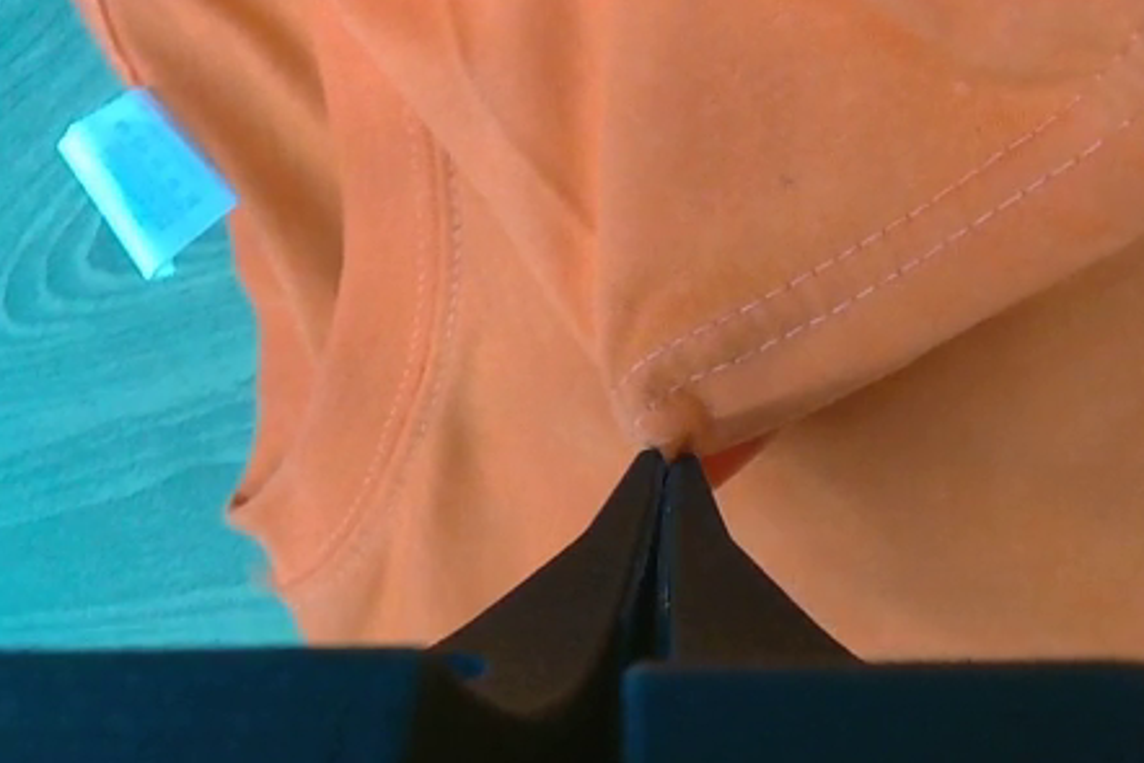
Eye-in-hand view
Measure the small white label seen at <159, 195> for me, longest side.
around 2.6 cm
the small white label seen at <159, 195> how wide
around 1.8 cm
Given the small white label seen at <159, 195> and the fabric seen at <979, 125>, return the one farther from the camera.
the small white label
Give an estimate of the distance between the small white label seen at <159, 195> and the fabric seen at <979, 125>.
around 13.6 cm
